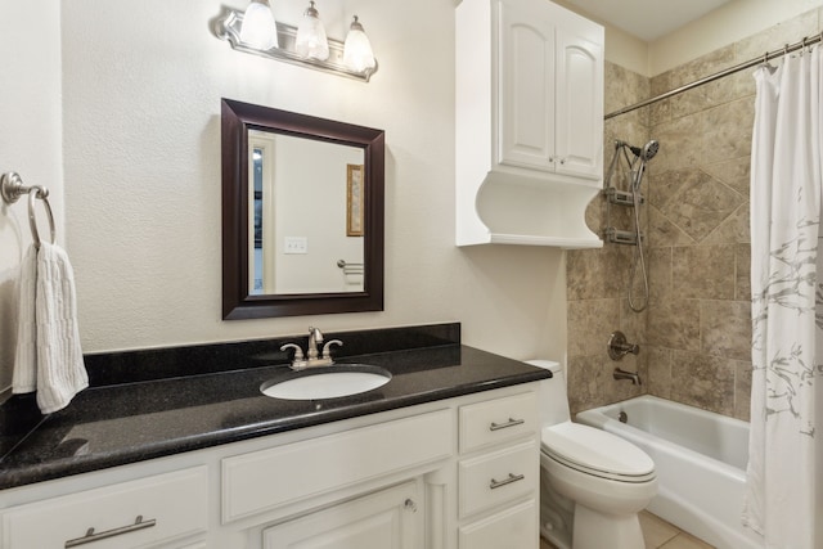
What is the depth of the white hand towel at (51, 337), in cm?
77.6
